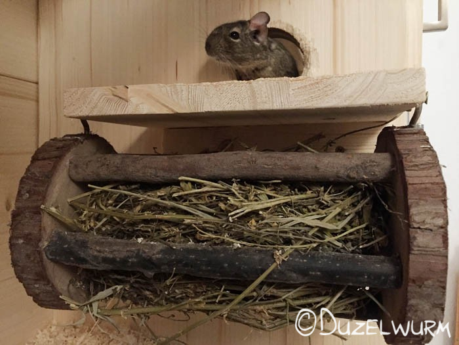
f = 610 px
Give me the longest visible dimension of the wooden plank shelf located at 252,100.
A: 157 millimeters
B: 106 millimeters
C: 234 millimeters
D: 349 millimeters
C

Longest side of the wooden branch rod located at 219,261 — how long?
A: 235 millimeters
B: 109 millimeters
A

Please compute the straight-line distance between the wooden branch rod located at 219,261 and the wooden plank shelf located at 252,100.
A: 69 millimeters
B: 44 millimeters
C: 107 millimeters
C

